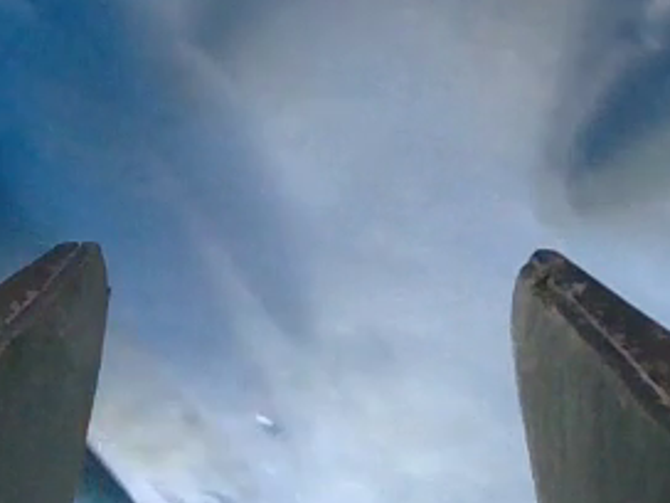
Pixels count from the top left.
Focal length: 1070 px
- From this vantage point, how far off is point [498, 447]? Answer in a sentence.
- Point [498, 447] lies at roughly 0.201 m from the camera.
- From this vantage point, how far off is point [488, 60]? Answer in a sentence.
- Point [488, 60] lies at roughly 0.134 m from the camera.
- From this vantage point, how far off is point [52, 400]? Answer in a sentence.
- Point [52, 400] lies at roughly 0.126 m from the camera.
